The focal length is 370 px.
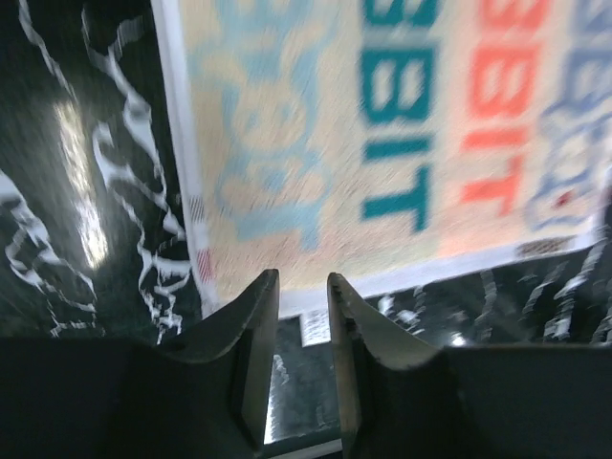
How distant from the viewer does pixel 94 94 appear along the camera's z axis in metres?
0.14

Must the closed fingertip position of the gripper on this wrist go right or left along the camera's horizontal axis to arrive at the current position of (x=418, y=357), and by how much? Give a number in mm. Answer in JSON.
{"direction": "right", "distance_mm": 22}

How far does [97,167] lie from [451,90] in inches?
6.40

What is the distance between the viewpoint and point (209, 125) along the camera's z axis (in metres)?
0.15

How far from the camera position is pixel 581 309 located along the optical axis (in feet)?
0.95

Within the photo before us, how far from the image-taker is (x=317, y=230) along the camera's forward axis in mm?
181

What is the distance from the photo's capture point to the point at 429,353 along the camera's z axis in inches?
2.82

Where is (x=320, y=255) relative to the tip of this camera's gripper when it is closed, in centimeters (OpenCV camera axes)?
(0.9, -0.8, 3.7)

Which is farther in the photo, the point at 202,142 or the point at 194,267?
the point at 194,267

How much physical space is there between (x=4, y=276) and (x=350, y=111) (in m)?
0.16

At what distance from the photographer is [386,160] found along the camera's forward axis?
0.18 metres

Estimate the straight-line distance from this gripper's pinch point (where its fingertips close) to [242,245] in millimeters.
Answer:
40

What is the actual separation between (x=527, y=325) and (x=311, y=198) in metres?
0.21

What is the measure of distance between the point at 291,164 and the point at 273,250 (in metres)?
0.04

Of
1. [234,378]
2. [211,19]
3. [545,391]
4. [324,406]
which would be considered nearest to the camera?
[545,391]

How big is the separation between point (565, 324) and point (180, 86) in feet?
1.05

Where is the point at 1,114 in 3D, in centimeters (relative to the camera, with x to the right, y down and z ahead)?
(-11.1, -4.3, 13.4)

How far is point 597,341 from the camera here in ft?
1.03

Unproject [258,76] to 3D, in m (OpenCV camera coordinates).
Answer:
(-0.019, -0.062, 0.148)

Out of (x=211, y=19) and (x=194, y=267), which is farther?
(x=194, y=267)

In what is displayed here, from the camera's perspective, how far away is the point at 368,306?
105 mm

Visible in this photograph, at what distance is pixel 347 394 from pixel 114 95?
0.14 metres

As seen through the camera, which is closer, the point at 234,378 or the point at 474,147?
the point at 234,378

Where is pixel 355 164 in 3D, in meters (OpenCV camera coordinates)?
(0.022, -0.032, 0.174)

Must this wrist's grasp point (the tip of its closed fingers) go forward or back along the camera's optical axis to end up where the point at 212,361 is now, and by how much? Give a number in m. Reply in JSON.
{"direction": "back", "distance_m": 0.096}

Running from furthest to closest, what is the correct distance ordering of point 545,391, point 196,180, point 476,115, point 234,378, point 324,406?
1. point 324,406
2. point 476,115
3. point 196,180
4. point 234,378
5. point 545,391

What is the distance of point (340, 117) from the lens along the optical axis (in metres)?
0.16
